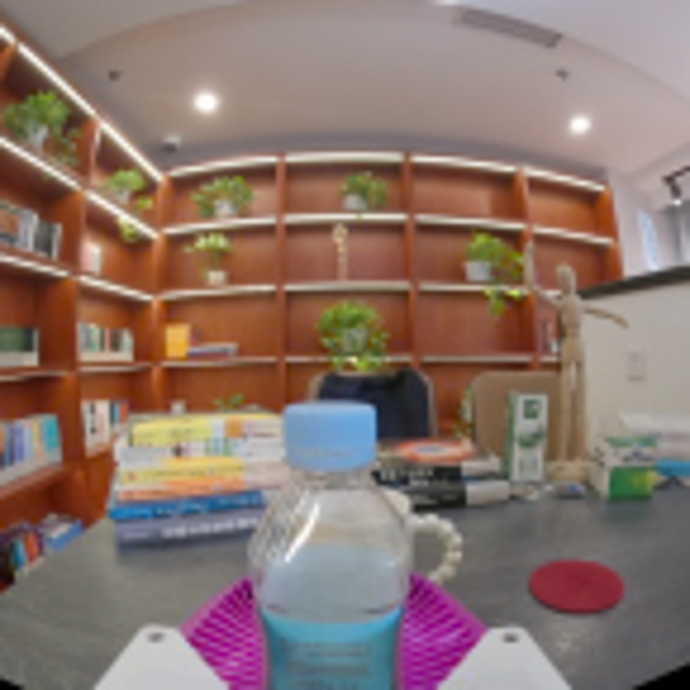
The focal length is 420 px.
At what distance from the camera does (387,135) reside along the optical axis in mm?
2496

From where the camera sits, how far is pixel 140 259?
2.605 metres

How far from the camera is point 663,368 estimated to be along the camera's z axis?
0.888m

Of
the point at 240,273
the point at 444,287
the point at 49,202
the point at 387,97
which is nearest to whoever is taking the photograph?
the point at 49,202

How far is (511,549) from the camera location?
1.128ft

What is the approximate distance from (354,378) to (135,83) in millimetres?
1946

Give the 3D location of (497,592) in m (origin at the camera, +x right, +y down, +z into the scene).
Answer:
(0.124, 0.191, 0.270)

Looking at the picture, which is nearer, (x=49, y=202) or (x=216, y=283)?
(x=49, y=202)

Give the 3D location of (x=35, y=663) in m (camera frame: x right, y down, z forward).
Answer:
(-0.195, 0.189, 0.139)

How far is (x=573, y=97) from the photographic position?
1744 millimetres

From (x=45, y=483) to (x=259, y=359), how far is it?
149.9 centimetres

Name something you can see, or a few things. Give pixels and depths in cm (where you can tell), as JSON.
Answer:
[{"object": "water bottle", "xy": [335, 597]}, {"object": "flat red disc", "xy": [578, 587], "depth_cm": 25.1}]

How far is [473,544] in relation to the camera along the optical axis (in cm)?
36.3

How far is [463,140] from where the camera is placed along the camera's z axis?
247.9 cm

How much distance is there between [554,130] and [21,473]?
11.127 ft

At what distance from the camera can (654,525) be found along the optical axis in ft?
1.105

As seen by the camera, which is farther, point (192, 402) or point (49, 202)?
point (192, 402)

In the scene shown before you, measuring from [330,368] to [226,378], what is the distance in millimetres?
698
